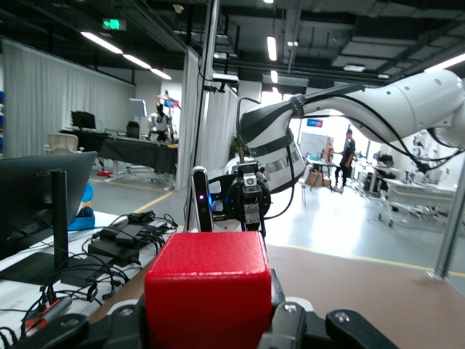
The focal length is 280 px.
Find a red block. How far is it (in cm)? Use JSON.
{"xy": [208, 279], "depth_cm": 10.8}
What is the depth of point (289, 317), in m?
0.109
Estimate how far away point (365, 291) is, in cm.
104.5
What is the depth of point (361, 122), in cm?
53.4
